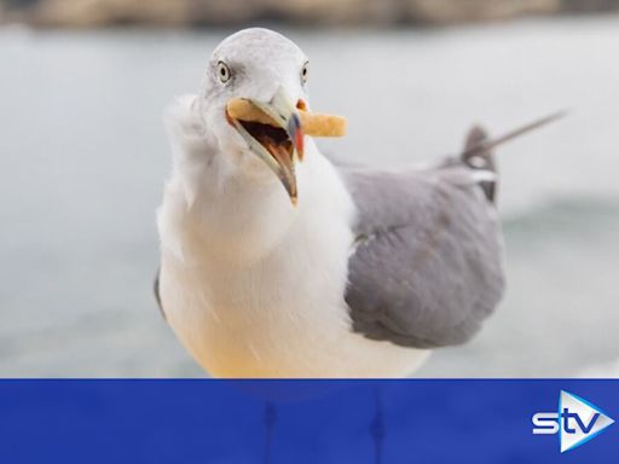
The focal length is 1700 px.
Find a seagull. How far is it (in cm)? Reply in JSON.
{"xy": [314, 235], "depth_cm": 94.5}
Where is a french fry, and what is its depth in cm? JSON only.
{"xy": [306, 119], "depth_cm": 78.6}
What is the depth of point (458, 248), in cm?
114.8
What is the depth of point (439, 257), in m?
1.124
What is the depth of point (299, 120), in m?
0.776
